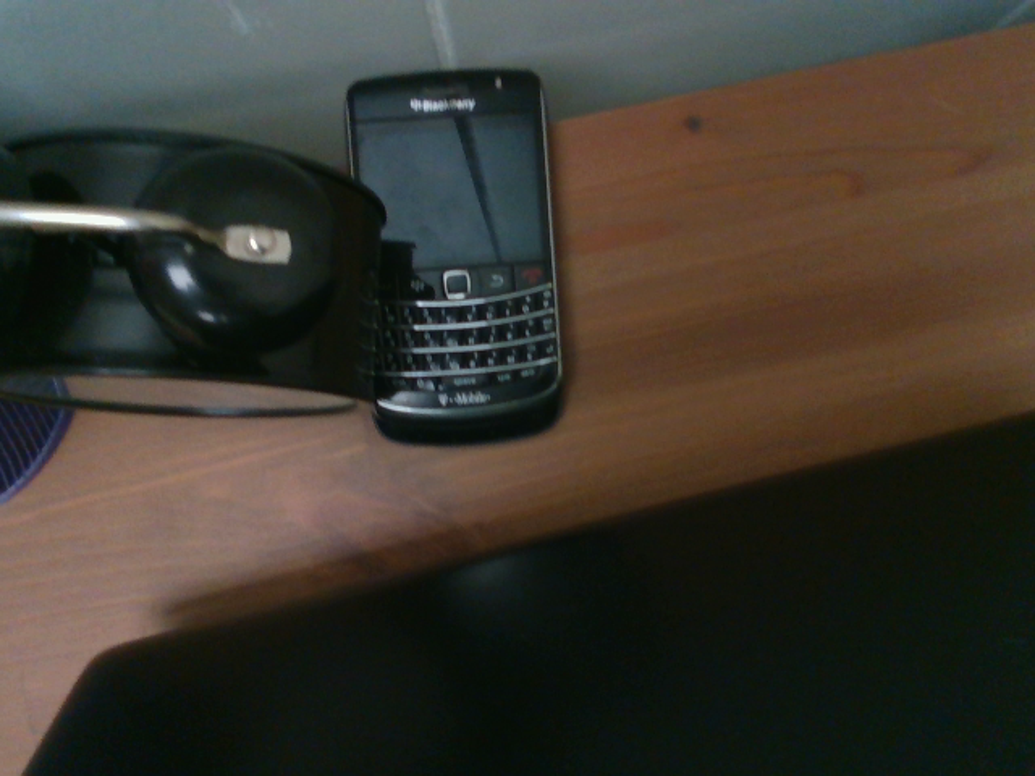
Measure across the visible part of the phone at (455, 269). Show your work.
True size ≈ 10.9 cm
Endpoints: (443, 71), (467, 439)
Size in the image = sqrt((467 - 443)^2 + (439 - 71)^2) = 369 px
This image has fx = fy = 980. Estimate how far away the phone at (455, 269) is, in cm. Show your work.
Depth = focal length * true size / size in the image = 980 * 10.9 / 369 = 28.9 cm
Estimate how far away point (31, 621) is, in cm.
30.1
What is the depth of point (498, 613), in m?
0.266
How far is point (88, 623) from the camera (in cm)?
30.1
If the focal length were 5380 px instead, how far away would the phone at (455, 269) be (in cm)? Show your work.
Depth = focal length * true size / size in the image = 5380 * 10.9 / 369 = 158.9 cm
